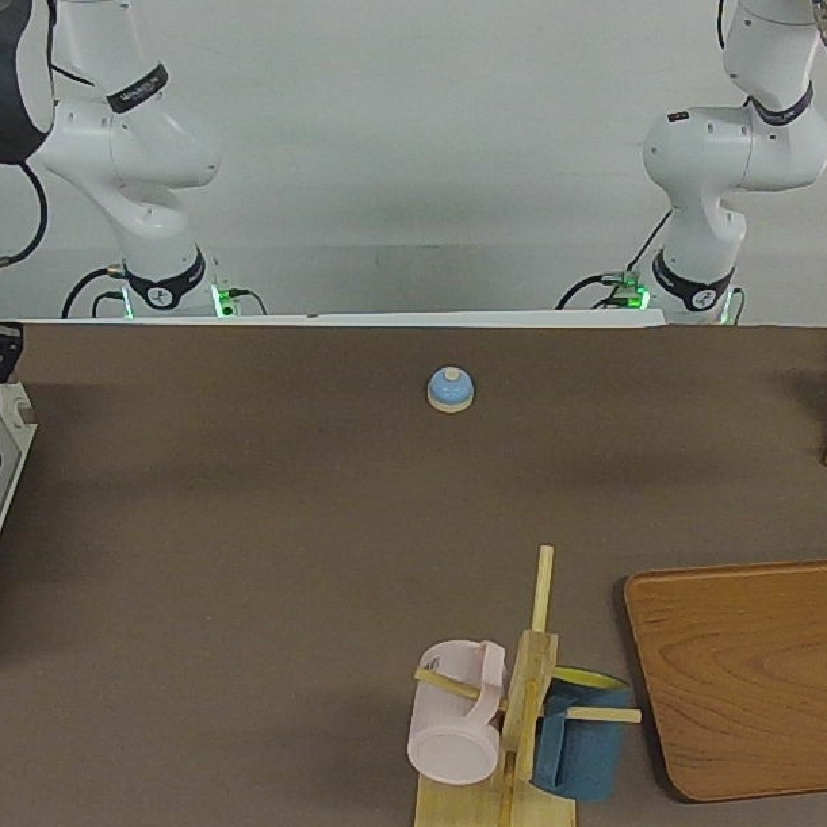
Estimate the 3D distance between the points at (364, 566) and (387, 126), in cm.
103.2
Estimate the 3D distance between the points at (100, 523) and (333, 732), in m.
0.402
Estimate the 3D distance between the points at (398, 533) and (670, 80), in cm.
112.9
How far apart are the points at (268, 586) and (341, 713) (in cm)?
18.2
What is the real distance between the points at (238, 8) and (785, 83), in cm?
94.7
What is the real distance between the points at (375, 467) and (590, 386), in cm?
33.4
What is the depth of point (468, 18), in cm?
148.6
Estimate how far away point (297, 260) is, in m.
1.919
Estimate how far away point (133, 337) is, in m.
1.223
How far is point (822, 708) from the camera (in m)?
0.904
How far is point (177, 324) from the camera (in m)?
1.243
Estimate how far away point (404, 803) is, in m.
0.845
